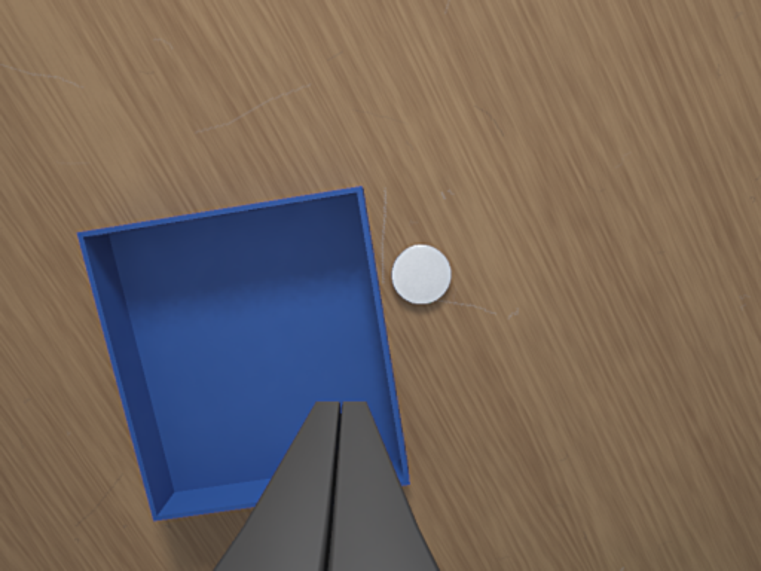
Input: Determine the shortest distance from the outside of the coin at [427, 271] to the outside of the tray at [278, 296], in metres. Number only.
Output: 0.005
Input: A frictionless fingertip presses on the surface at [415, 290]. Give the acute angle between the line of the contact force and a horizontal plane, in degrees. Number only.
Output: 90
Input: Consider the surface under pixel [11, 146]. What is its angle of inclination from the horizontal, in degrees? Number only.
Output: 0
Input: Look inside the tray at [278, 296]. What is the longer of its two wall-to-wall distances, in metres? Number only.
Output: 0.099
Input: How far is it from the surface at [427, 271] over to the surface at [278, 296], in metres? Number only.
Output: 0.053
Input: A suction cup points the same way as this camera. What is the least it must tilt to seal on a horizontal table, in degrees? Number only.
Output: 10
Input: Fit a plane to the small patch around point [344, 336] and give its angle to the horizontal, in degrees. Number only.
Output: 0
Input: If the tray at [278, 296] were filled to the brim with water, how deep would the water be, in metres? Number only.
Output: 0.014
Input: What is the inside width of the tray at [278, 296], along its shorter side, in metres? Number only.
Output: 0.088
